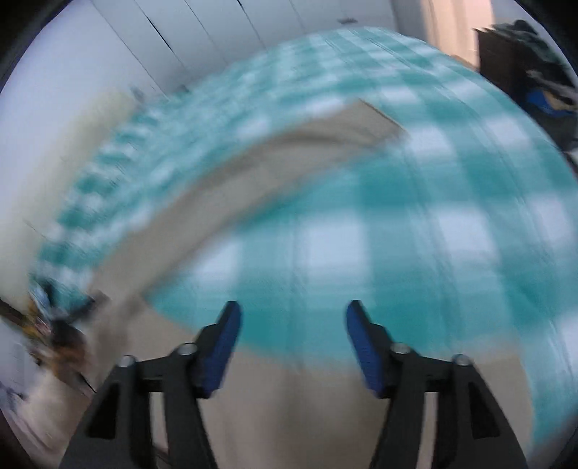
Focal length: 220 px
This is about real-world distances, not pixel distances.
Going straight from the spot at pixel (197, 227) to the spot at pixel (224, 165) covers 15 cm.
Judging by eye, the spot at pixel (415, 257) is 20 cm from the camera.
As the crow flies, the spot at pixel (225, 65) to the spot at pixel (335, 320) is 256 cm.
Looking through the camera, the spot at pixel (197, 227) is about 34 cm away.
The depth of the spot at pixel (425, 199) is 22 cm.
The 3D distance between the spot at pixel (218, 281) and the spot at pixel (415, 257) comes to 23 cm.
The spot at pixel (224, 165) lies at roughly 41 cm from the camera.
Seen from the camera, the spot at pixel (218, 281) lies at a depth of 27 cm.
